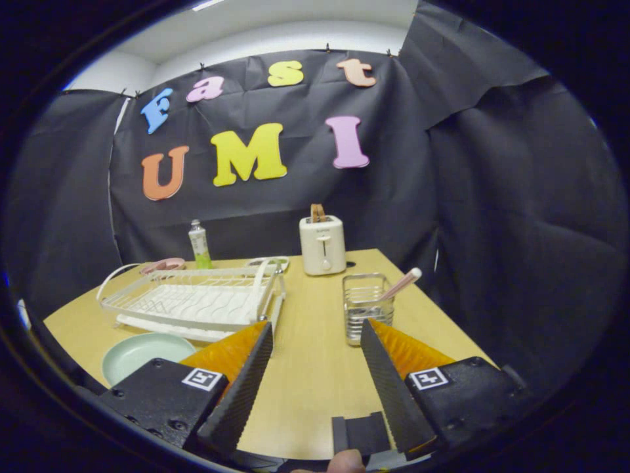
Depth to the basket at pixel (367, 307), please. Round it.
~0.26 m
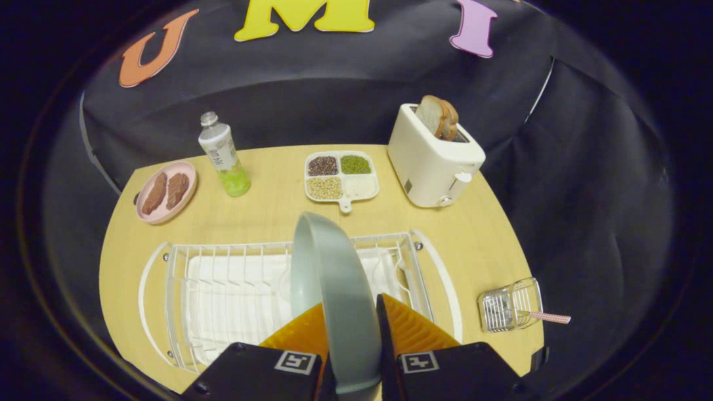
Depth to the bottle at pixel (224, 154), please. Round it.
~0.32 m
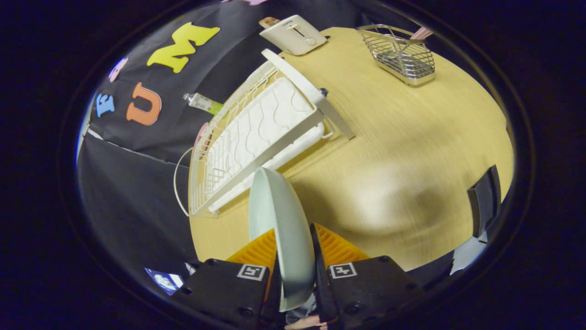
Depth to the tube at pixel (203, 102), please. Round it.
~0.40 m
